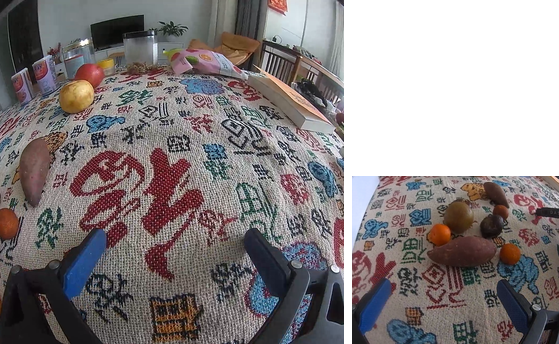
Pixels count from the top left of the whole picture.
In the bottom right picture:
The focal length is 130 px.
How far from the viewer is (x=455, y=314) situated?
5.82 inches

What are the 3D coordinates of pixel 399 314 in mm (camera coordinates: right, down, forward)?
(-70, 73, 142)

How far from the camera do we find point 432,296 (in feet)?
0.519

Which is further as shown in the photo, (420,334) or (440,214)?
(440,214)

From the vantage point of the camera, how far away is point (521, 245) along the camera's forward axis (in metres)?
0.204

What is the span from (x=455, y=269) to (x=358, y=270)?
160 millimetres

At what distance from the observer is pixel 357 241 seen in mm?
196

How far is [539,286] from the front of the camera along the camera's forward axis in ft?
0.543

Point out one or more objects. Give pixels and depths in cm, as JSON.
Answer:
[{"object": "green-brown round fruit", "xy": [458, 215], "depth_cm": 18.2}, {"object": "patterned tablecloth", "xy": [424, 205], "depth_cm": 25.1}, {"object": "dark passion fruit", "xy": [491, 226], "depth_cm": 19.1}, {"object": "large sweet potato", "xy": [462, 251], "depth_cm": 15.6}]

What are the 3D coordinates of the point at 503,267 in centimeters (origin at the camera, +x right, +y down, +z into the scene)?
(7.1, 1.3, 18.2)

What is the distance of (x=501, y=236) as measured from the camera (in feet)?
0.700

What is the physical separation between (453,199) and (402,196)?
0.438 feet

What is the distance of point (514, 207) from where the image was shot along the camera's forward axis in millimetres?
262

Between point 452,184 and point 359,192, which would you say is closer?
point 359,192

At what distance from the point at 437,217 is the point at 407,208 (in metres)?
0.077

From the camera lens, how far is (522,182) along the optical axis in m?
0.349

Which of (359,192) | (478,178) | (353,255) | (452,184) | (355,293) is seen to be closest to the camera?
(355,293)

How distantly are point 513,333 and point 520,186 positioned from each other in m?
0.415
